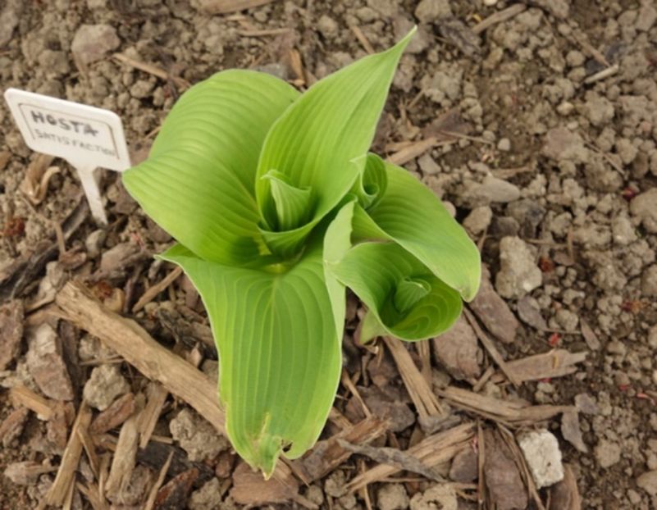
Measured across, the hosta plant comes to 17.5 centimetres.
In real life, the piece of bark at (500, 407) is about 7.3 centimetres long.
Between the piece of bark at (500, 407) and the green leaf at (272, 351), the more distant from the lens is the piece of bark.
